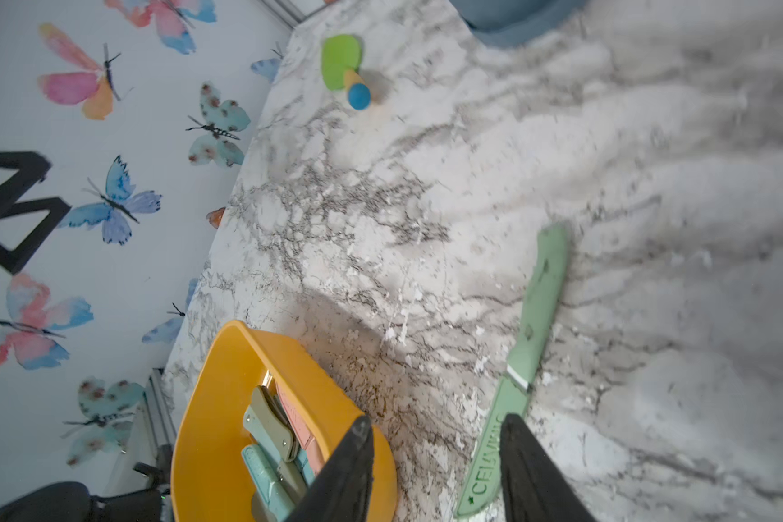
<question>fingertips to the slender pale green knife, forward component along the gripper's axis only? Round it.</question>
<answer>Approximately 4 cm</answer>
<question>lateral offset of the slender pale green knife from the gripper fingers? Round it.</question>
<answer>3 cm right</answer>
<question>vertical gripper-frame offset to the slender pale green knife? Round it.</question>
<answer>10 cm down</answer>
